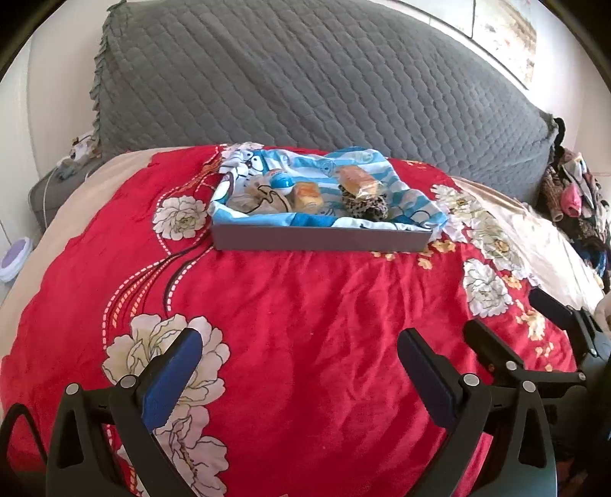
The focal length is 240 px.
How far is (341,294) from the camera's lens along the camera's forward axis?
251 millimetres

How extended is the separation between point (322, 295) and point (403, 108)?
2.223 feet

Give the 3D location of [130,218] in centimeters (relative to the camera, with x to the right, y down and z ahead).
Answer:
(-25.1, -6.3, 27.5)

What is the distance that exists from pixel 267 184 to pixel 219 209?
0.306 feet

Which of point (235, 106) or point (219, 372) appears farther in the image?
point (235, 106)

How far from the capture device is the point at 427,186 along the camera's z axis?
0.475m

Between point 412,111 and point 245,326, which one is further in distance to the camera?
point 412,111

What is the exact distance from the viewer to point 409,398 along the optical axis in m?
0.169

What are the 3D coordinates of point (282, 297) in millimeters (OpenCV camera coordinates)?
(-20, 37, 245)

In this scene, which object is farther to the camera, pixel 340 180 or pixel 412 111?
pixel 412 111

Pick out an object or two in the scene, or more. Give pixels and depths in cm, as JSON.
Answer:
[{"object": "grey quilted headboard", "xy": [305, 85], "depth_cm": 51.9}, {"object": "blue-and-white ball", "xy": [280, 182], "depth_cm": 33.7}, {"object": "red floral blanket", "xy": [298, 306], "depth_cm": 23.8}, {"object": "shallow grey tray", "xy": [320, 238], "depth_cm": 28.8}]

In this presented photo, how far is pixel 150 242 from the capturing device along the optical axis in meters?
0.266

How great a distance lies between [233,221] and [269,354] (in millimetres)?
147

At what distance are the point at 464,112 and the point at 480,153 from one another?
0.605 ft

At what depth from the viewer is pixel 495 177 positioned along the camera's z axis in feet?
2.395

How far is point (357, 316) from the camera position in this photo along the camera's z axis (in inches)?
9.10

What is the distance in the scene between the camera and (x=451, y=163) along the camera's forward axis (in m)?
0.690

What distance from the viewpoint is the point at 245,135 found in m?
0.585
